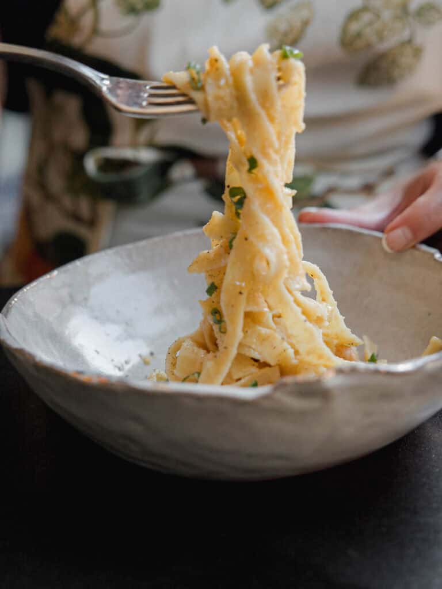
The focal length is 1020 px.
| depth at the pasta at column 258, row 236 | 49 cm |
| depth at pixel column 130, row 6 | 71 cm |
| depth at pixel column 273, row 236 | 49 cm |
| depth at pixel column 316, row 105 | 72 cm |
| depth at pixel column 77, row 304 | 55 cm |
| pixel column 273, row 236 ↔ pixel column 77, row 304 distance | 13 cm |
